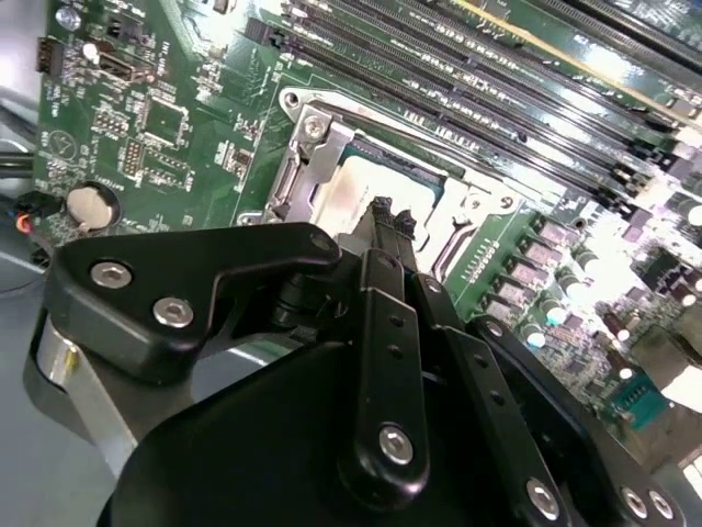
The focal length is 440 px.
Answer this for the image: the point at <292, 135> closer to the camera than the point at <333, 462>? no
The point at <42, 142> from the point at <333, 462>, distance? (in cm) Leave out the unit. 19.5
How do the point at <337, 74> and the point at <42, 142> compare, which is closer to the camera? point at <337, 74>
In this picture, how far from the camera is the point at <577, 314>? (in cm) Leave out the unit. 19.6
How far apart are the point at <337, 74> and the point at <577, 314> in real space, point to point? (in cm) Leave out the unit. 14.7
Camera-to-point at <237, 93> range? (in cm) Leave out the unit. 16.8
How far does the point at <111, 430> lie from the point of view of this shot? (in cm) Leave out the unit. 6.6
